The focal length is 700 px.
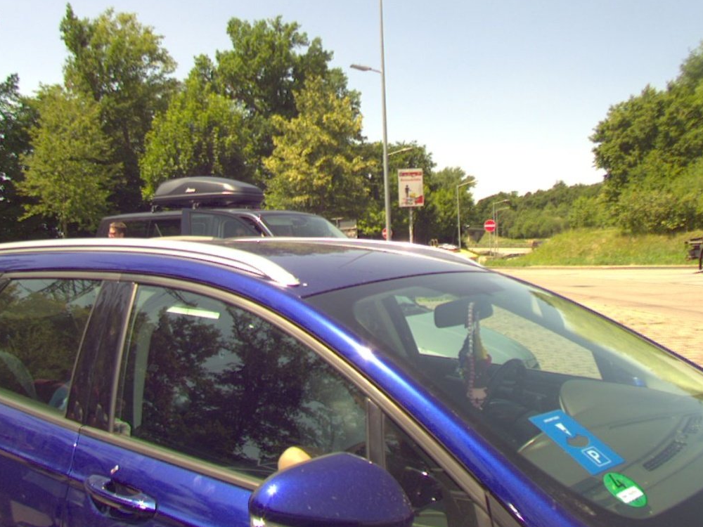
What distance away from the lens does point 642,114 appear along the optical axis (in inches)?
1909

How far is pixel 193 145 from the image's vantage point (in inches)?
1312

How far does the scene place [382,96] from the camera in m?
27.2

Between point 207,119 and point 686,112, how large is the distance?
103 ft

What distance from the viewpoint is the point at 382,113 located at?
27.2 m

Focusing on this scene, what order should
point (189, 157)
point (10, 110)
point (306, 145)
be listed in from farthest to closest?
point (10, 110)
point (189, 157)
point (306, 145)

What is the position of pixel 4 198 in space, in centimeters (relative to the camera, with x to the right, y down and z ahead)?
(-1882, -340, 3619)

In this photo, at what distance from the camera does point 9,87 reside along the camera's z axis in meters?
40.2

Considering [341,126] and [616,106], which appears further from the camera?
[616,106]

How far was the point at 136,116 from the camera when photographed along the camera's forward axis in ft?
158

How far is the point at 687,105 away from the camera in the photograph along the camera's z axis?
166 ft

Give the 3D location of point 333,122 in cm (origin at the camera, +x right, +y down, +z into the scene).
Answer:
(-67, -476, 2431)

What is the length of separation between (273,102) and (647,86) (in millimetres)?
35124

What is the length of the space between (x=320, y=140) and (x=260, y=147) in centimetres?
4557

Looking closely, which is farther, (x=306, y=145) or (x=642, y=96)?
(x=642, y=96)

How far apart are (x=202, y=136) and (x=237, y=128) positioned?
1.95 m

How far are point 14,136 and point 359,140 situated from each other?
22864mm

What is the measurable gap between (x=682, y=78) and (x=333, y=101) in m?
36.0

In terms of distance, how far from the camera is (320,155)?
24.3 meters

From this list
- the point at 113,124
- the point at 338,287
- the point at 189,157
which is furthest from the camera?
the point at 113,124

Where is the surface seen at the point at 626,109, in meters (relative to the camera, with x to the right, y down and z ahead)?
(19.55, -10.74, 52.29)

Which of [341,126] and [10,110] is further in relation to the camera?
[10,110]

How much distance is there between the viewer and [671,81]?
51640 millimetres
